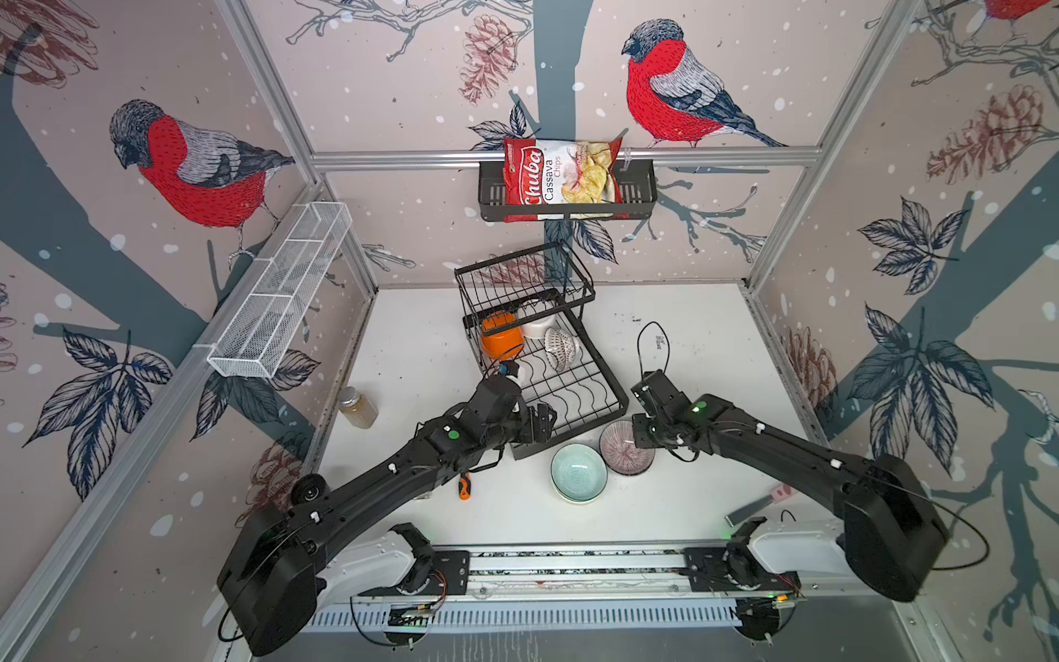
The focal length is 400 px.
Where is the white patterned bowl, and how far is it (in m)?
(557, 347), 1.046 m
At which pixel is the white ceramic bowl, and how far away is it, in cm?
(539, 327), 104.7 cm
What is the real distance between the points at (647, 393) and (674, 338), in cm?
45.8
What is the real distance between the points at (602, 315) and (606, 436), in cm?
40.3
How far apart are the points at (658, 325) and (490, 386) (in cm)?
33.2
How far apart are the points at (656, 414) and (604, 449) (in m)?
0.217
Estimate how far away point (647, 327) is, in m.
0.705
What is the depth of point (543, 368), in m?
1.021
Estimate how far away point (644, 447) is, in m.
0.763
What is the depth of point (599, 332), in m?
1.126
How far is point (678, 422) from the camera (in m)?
0.628
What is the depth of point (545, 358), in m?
1.051
